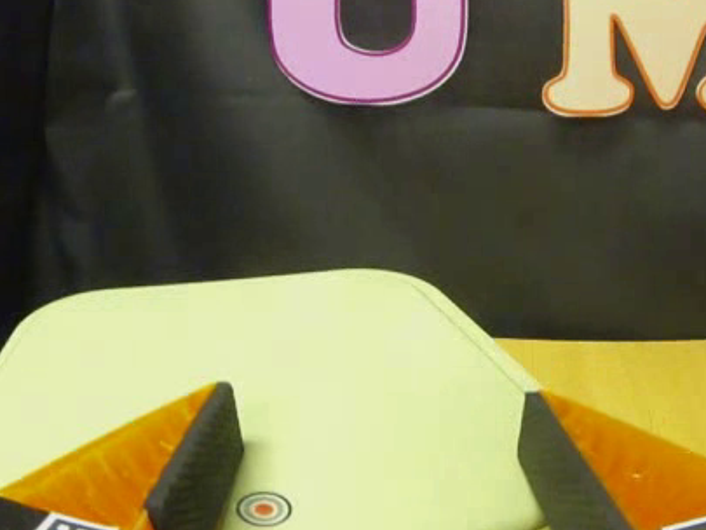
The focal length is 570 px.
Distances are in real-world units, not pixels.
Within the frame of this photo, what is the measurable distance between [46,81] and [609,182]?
827mm

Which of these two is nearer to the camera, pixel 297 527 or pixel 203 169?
pixel 297 527

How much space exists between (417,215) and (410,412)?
53.7 centimetres

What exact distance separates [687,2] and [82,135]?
2.903 ft

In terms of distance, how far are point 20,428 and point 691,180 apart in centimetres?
72.0

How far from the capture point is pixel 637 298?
2.249ft

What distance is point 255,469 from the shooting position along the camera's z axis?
0.161 metres

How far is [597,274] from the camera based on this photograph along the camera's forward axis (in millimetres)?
684

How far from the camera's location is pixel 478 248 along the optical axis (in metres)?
0.704

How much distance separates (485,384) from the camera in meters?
0.198

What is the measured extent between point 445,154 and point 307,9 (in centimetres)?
27.5

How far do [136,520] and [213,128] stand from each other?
69.9 cm

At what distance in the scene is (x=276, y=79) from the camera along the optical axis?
0.669 metres

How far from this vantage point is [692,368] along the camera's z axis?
597mm

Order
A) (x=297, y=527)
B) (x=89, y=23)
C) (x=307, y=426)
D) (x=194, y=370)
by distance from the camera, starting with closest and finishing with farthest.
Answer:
(x=297, y=527) → (x=307, y=426) → (x=194, y=370) → (x=89, y=23)

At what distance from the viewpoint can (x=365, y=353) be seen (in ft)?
0.727

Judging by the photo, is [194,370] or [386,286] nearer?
[194,370]

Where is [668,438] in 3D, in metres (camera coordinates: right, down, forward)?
(0.314, 0.220, 0.478)

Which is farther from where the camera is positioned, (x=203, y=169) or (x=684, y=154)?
(x=203, y=169)

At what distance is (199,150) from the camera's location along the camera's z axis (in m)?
0.740

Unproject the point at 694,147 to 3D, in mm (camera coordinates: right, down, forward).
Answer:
(428, -149, 579)

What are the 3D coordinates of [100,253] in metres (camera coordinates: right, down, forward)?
(-0.422, -0.006, 0.857)

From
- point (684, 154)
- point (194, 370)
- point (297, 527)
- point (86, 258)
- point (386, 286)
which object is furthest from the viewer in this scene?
point (86, 258)
